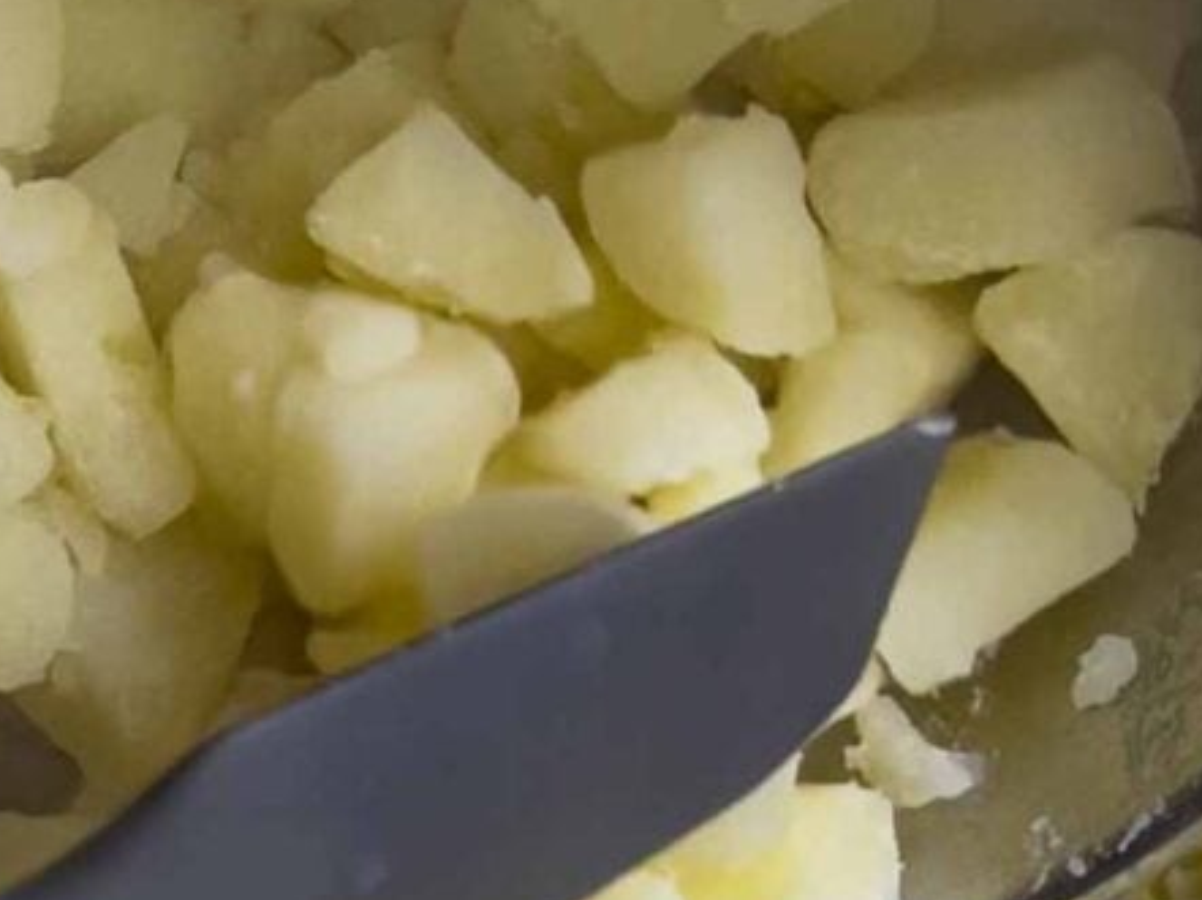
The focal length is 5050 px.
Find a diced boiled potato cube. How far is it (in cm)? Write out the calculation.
Pixel: (1002, 172)
Opposite edges: (814, 208), (1181, 140)
Size in the image = sqrt((1181 - 814)**2 + (208 - 140)**2) = 373 px
Real size ~ 3.4 cm
Distance from the camera = focal length * real size / size in the image = 5050 * 3.4 / 373 = 46.0 cm
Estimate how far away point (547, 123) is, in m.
0.479
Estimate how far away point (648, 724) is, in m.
0.433
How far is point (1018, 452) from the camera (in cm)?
48.2
